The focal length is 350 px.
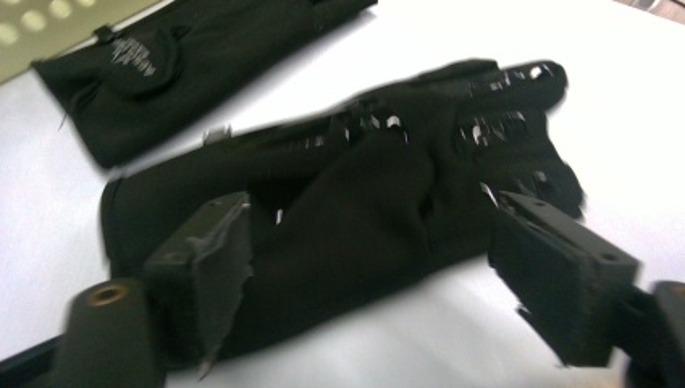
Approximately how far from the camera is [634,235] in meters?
0.15

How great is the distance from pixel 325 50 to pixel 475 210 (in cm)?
13.0

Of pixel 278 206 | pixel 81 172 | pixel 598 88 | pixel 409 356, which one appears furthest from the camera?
pixel 598 88

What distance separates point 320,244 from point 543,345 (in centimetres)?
8.7

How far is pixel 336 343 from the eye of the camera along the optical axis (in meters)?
0.13

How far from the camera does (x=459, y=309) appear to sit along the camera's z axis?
132mm

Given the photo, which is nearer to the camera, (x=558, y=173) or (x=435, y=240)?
(x=435, y=240)

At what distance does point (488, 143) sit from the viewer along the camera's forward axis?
0.538ft

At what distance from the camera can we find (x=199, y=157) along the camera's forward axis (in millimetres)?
156

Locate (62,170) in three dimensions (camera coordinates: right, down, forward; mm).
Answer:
(-134, -11, 167)

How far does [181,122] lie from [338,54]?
0.313 feet

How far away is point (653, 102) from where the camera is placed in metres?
0.19

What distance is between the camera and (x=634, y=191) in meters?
0.16

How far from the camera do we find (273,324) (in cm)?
11.7

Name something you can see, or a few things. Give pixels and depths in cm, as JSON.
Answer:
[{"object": "black glove", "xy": [348, 201], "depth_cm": 14.3}]

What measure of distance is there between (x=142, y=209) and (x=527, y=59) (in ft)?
0.71

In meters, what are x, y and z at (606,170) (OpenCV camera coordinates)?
(0.125, -0.011, 0.164)
